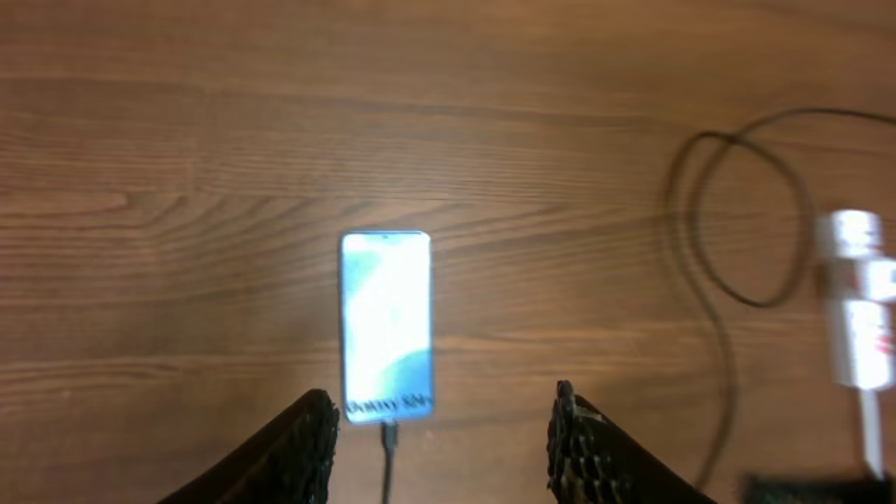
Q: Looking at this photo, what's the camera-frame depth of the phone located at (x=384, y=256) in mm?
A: roughly 387 mm
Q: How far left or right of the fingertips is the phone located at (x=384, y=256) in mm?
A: 55 mm to the left
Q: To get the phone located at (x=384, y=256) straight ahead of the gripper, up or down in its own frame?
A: down
